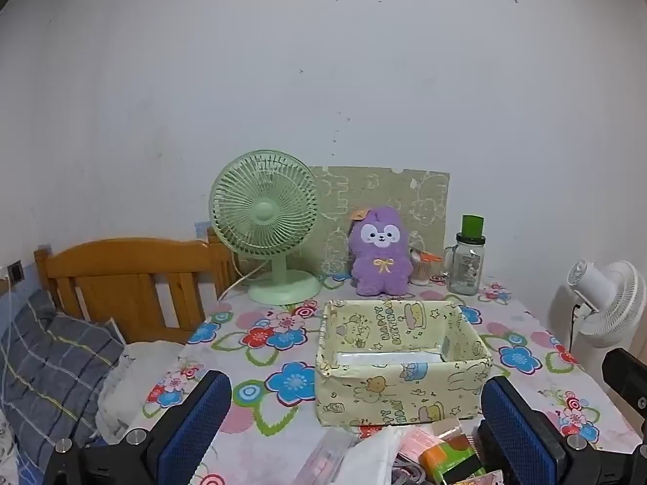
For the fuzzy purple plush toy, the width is 12.9 cm.
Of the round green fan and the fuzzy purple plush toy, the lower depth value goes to the round green fan.
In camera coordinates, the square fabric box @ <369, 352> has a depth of 45.8 cm.
